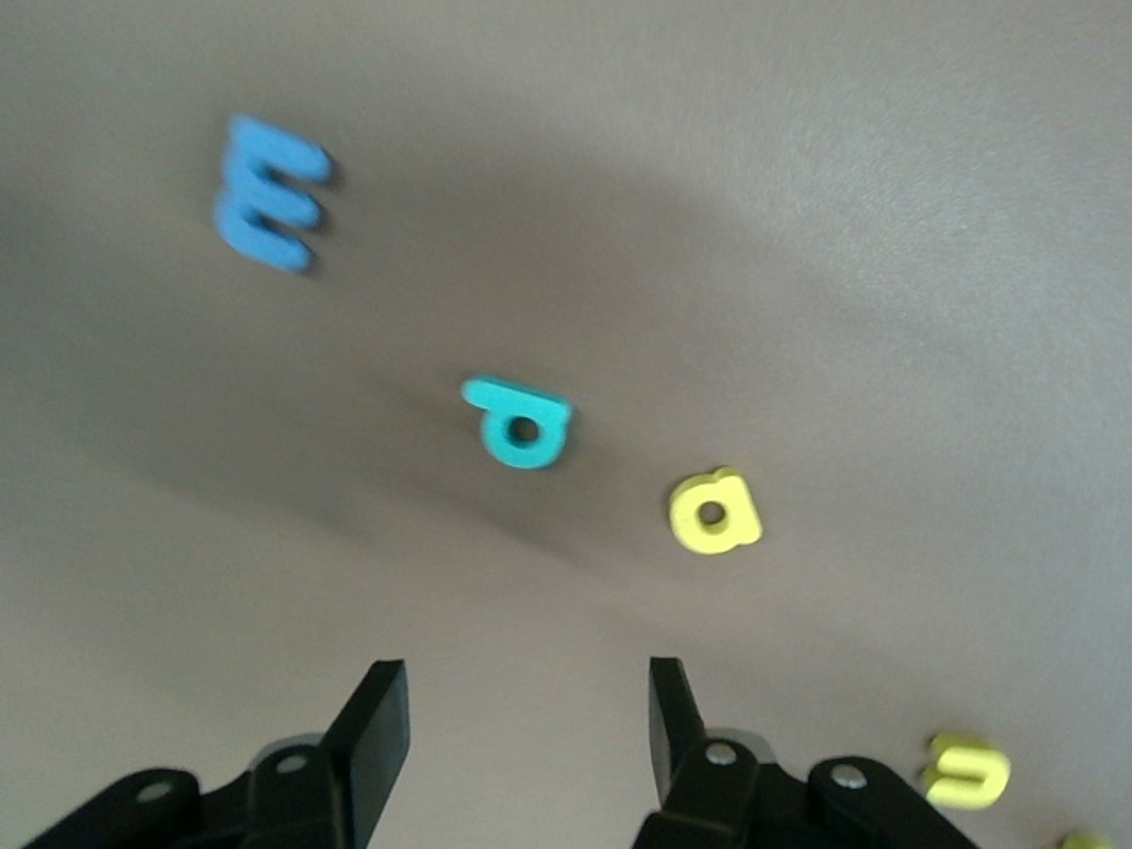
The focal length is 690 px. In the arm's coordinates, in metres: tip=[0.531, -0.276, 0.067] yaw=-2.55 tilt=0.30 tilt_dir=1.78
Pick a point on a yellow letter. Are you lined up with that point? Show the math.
Yellow letter: at (726, 487)
Going straight down, the gripper lands at: (564, 542)
Gap right in the picture ≈ 0.051 m
Gap up in the picture ≈ 0.024 m
Picture right, in the arm's axes = (cos(yaw), sin(yaw)) = (cos(-2.55), sin(-2.55)) = (-0.830, -0.558)
Picture up, in the arm's axes = (-sin(yaw), cos(yaw)) = (0.558, -0.830)
Move = gap right × picture right + gap up × picture up = 0.051 × (-0.830, -0.558) + 0.024 × (0.558, -0.830) = (-0.029, -0.048) m
Goal = tip + move = (0.531, -0.276) + (-0.029, -0.048) = (0.502, -0.324) m
Length of the move = √((-0.029)² + (-0.048)²) = 0.056 m
Lined up (within 0.02 m)? 0.056 ≥ 0.02, so no
